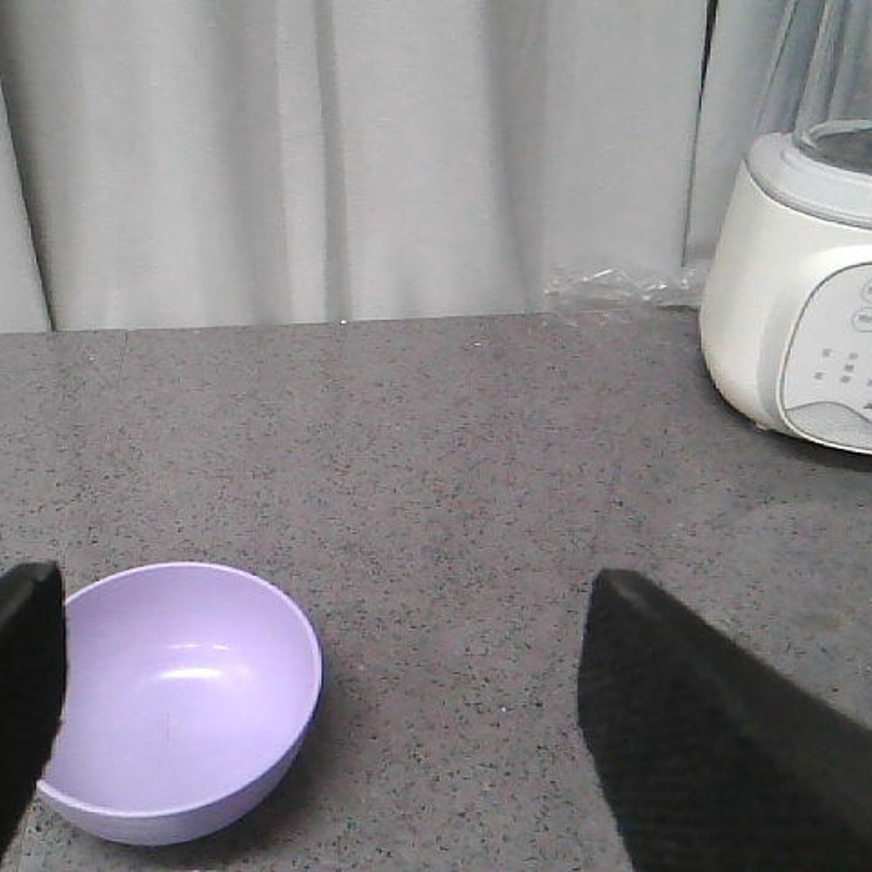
[request] Estimate how much forward motion is left before the fingertips draw even with the bowl at pixel (193,685). Report lengths in inches. Leave out the unit.
[reply] 10.2
[request] Could you work out how far sideways the hand has to go to line up with the bowl at pixel (193,685)? Report lengths in inches. Leave out the unit. Positive means right.
[reply] -2.6
[request] To get the bowl at pixel (193,685) straight ahead of the gripper, up or down in its camera view?
[reply] down
